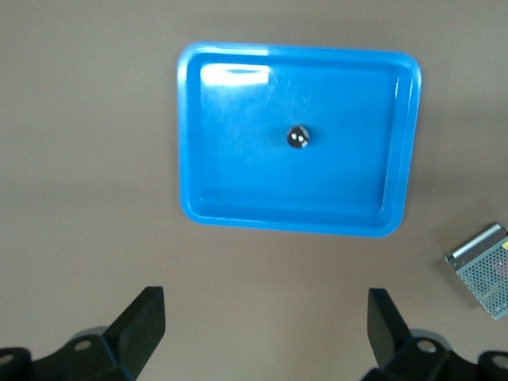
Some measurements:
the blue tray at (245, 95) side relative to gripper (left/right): Left
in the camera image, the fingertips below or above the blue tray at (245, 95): Below
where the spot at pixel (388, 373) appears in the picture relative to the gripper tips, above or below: Below
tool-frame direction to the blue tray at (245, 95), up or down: Up
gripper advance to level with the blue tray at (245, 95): 0.357 metres
